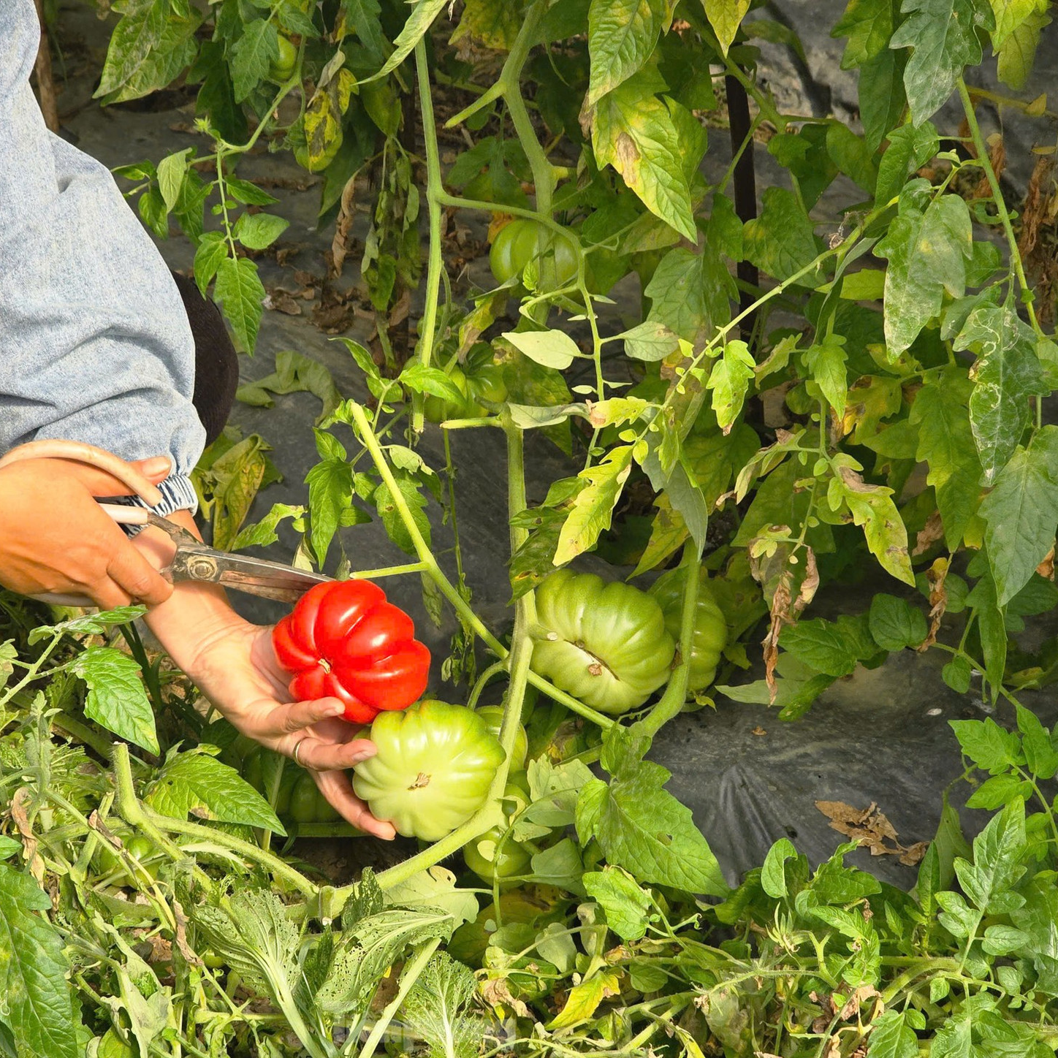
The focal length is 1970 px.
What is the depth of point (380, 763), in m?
1.17
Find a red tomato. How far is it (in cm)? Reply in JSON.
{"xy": [352, 650], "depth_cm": 116.8}
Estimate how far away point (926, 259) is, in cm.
101.8
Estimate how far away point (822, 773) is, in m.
1.23
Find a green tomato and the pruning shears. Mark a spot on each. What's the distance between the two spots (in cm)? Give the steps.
Green tomato: pixel (428, 768), depth ≈ 116.1 cm
Pruning shears: pixel (181, 536), depth ≈ 122.5 cm
Gap in the image plane ≈ 20.5 cm
Depth gap = 122.5 - 116.1 = 6.4 cm
Straight-line distance = sqrt(gap in the image plane^2 + depth gap^2) = sqrt(20.5^2 + 6.4^2) = 21.5 cm
